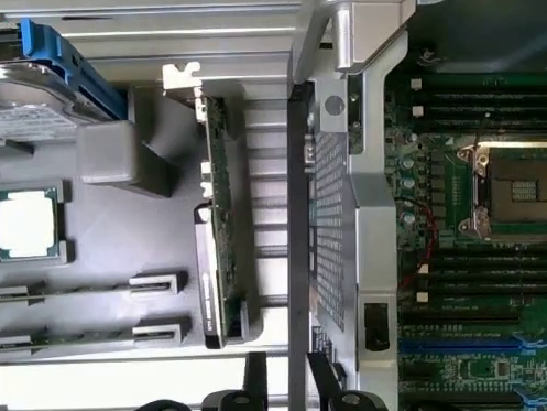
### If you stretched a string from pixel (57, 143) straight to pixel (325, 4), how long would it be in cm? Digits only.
24.4

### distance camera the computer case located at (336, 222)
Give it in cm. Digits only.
22.4

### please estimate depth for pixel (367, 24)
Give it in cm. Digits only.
18.7

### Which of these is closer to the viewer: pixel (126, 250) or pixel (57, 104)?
pixel (57, 104)

